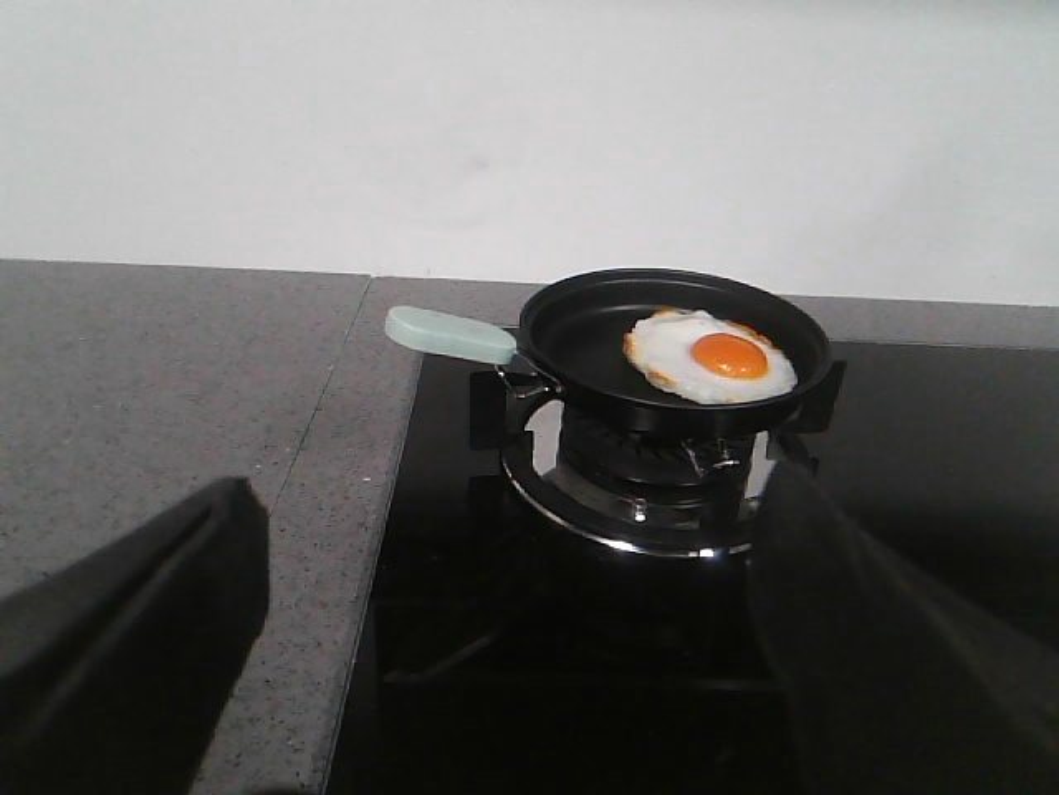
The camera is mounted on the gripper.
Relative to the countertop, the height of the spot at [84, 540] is 0.000 m.
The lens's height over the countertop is 0.278 m.
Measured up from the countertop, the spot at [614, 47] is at 0.197 m.
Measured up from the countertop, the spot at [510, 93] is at 0.159 m.
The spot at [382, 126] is 0.128 m above the countertop.
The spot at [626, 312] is 0.067 m above the countertop.
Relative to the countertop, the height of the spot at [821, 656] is 0.207 m.
